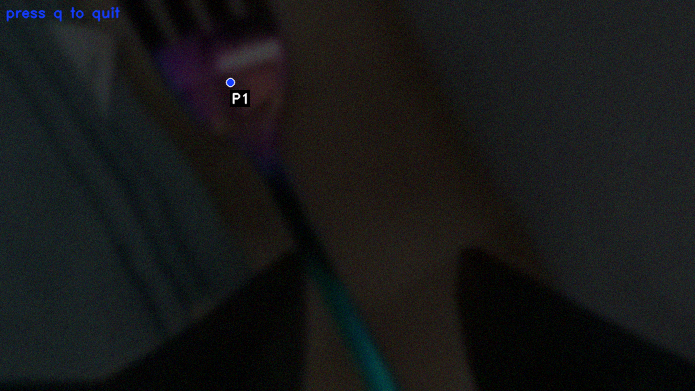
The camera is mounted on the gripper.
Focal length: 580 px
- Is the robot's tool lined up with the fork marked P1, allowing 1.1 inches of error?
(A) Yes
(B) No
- B
